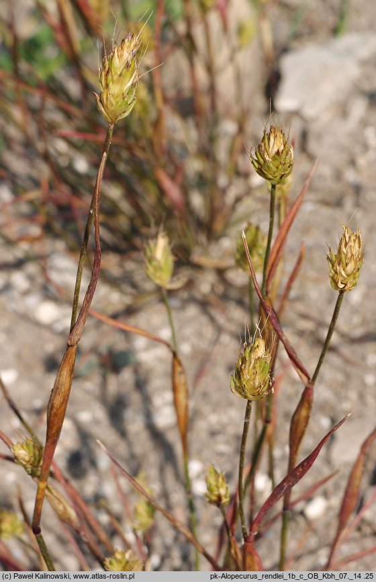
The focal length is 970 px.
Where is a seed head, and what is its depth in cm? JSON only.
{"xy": [119, 80], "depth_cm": 15.9}
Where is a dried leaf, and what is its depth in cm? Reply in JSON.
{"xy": [180, 398], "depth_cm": 21.7}
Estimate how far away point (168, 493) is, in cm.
28.7
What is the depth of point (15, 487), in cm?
29.2
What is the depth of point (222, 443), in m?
0.297
